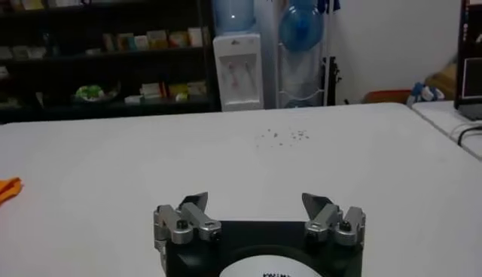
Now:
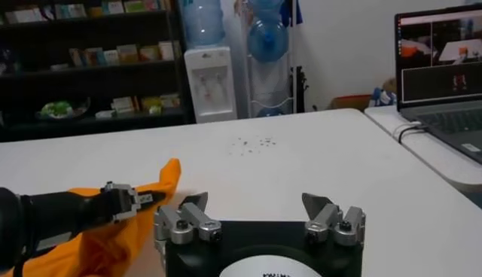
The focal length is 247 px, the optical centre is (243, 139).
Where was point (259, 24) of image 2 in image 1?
[292, 10]
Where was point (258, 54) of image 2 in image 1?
[290, 42]
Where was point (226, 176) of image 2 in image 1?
[253, 171]
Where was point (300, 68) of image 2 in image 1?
[333, 58]
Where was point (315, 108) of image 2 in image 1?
[346, 102]
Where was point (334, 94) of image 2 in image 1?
[368, 88]
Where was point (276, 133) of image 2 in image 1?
[309, 126]
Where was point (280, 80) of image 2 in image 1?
[311, 71]
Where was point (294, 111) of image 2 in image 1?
[325, 104]
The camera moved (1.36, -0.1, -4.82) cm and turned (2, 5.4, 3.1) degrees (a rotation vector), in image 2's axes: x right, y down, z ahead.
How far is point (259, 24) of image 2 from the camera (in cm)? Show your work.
Same point in image 1: (292, 10)
Lens distortion: small
Corrected for the turn = (292, 10) rotated by (-2, -5.4, -3.1) degrees = (261, 21)
Disparity in y = 21 - 24 = -3 px, too small to triangulate
Estimated depth ≈ 160.6 cm
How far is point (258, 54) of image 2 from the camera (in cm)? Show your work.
Same point in image 1: (290, 42)
Lens distortion: small
Corrected for the turn = (290, 42) rotated by (-2, -5.4, -3.1) degrees = (261, 51)
Disparity in x = 261 - 258 = 3 px, too small to triangulate
Estimated depth ≈ 158.6 cm
